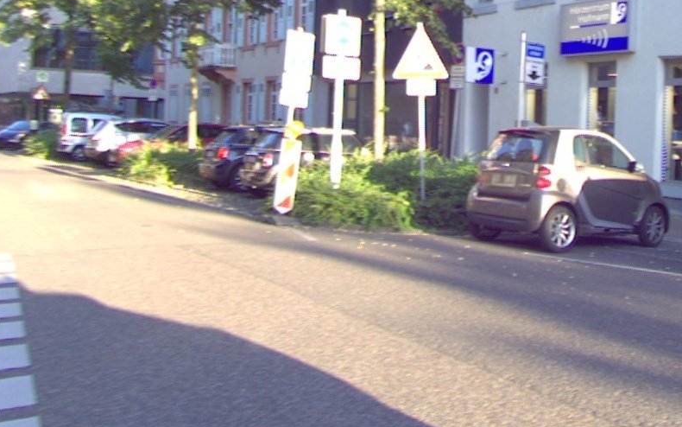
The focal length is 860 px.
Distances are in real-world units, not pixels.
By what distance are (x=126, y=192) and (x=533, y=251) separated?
10501 mm

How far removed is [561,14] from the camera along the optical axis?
18339 mm

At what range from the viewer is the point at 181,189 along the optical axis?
1932 cm

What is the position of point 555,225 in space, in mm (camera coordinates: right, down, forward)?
(2673, 145, 10474)

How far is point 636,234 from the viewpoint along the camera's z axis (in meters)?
12.4

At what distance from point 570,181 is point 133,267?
5277 mm

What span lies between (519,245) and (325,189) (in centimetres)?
385

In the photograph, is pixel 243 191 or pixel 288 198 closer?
pixel 288 198

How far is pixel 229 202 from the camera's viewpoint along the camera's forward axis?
639 inches

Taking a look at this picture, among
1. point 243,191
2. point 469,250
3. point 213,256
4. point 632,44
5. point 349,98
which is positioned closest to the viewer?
point 213,256

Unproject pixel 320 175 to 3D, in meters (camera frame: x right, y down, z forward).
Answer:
(-0.32, -0.64, 14.67)

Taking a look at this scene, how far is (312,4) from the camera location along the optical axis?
97.3ft

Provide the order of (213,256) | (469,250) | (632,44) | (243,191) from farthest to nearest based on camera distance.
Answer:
(243,191) → (632,44) → (469,250) → (213,256)

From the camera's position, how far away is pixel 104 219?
507 inches

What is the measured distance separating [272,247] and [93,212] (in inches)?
194

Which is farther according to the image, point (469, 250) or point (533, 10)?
point (533, 10)

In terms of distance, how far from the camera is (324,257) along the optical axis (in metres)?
9.29

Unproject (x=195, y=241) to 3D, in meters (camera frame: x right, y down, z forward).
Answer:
(-1.69, 0.30, 10.59)

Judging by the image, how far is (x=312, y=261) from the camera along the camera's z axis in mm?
8961

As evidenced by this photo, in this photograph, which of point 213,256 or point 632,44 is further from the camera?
point 632,44

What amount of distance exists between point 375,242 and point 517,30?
10.7 metres

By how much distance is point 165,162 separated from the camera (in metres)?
22.1

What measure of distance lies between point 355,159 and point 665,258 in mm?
6568
